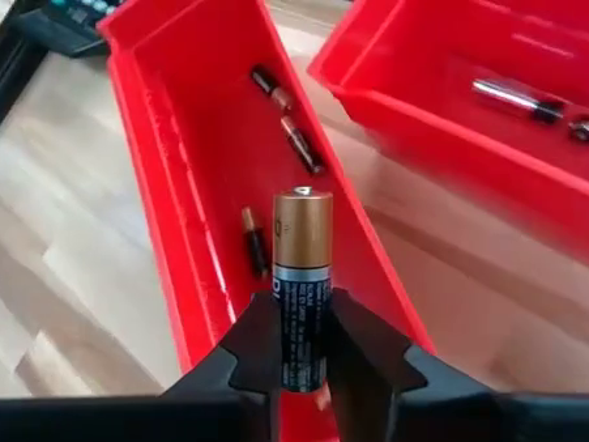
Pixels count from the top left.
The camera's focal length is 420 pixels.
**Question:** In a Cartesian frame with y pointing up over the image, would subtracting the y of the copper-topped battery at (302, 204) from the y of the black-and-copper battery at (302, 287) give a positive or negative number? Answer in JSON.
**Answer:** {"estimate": "negative"}

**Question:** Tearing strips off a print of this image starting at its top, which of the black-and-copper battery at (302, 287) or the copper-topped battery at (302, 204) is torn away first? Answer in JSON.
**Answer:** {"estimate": "the copper-topped battery"}

